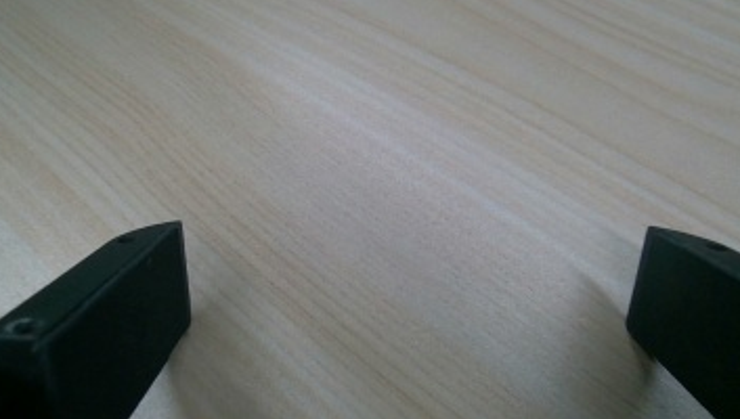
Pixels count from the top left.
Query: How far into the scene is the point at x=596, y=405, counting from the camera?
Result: 98 millimeters.
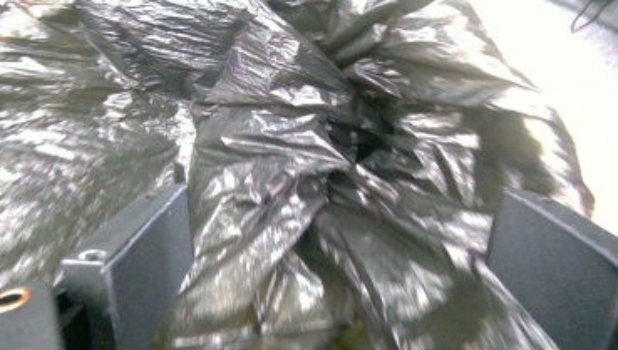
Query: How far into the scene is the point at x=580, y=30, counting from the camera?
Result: 1283 millimeters.
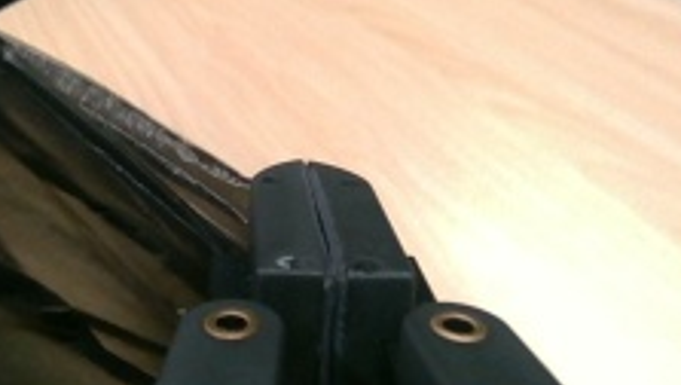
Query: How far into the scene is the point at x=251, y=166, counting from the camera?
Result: 321 millimeters.
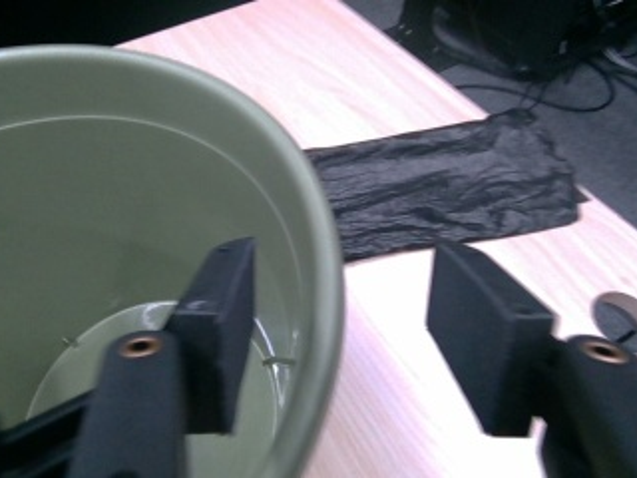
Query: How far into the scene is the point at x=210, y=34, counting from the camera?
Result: 519 millimeters.
